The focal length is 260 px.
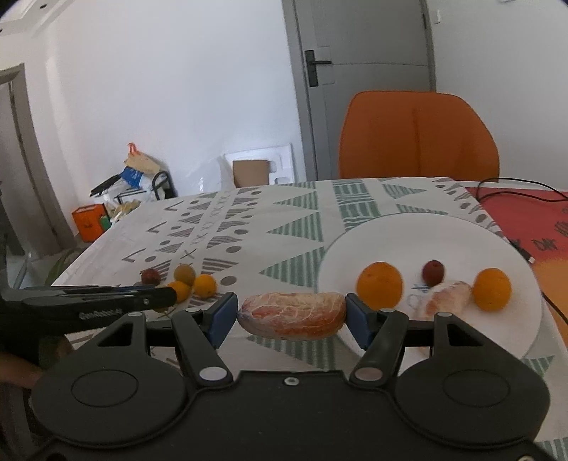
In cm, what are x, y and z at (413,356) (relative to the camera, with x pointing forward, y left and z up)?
(15.1, -8.1, -8.2)

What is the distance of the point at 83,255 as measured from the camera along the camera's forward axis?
15.18 inches

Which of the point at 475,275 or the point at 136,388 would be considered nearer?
the point at 136,388

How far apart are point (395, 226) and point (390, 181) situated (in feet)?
0.677

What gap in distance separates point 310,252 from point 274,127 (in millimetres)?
1462

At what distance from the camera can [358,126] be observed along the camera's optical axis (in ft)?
2.054

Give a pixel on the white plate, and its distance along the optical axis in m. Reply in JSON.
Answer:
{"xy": [408, 234], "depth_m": 0.268}

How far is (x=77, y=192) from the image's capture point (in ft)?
6.421

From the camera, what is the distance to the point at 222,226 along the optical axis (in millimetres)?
387

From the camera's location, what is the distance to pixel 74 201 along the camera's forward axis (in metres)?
1.991

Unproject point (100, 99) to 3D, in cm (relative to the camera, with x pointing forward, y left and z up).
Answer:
(149.0, 152.2, 107.3)

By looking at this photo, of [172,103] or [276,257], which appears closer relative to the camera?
[276,257]

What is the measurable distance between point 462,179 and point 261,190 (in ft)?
1.834

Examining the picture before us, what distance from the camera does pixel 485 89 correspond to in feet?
2.627

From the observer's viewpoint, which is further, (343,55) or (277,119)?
(277,119)

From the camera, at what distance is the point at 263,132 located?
1.603m

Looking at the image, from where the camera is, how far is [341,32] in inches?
47.57

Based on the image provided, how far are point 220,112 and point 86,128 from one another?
4.284 feet
